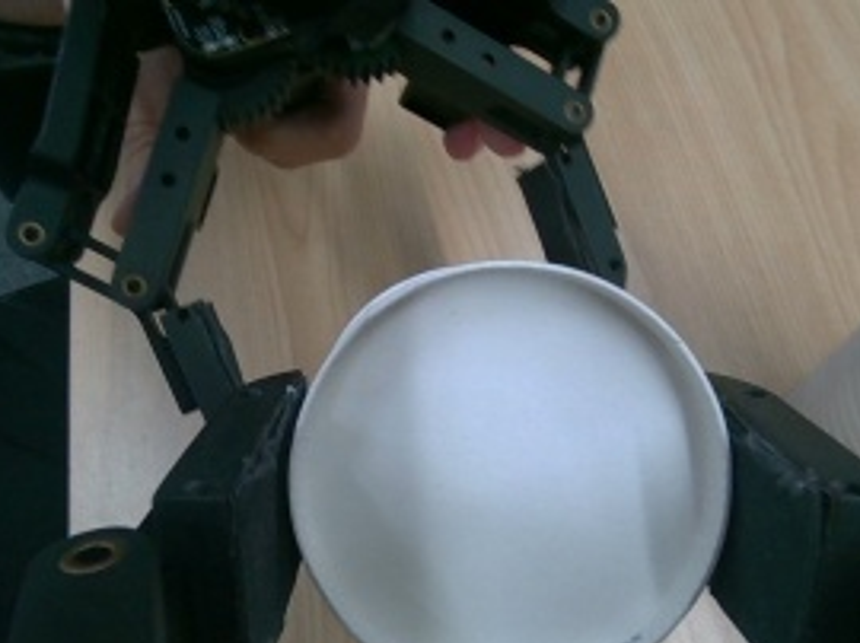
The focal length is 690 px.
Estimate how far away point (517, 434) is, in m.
0.09
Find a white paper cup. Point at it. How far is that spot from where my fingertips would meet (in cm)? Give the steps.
Where the fingertips would meet: at (486, 434), depth ≈ 11.2 cm
White paper cup: at (511, 469), depth ≈ 8.8 cm
Forward = object depth - fingertip depth = 8.8 - 11.2 = -2.4 cm
Right of the fingertips ≈ 0.1 cm
Down from the fingertips ≈ 0.3 cm
Distance = sqrt(forward^2 + right^2 + down^2) = sqrt((-2.4)^2 + 0.1^2 + 0.3^2) = 2.4 cm
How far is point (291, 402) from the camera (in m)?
0.09
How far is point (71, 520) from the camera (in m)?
0.25
